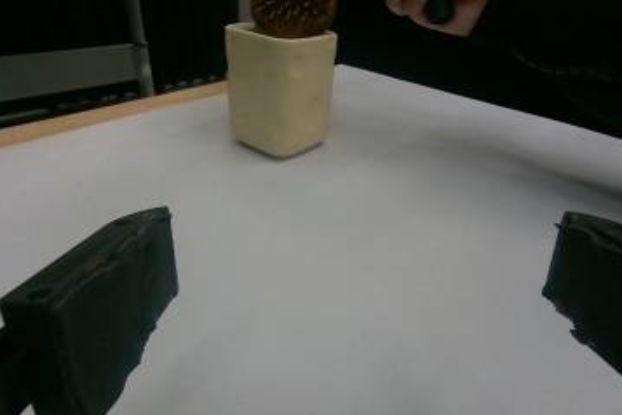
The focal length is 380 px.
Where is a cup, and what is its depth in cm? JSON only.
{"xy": [281, 86], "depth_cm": 32.6}
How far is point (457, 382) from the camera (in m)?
0.188
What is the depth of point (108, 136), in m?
0.380
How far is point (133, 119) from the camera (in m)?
0.421
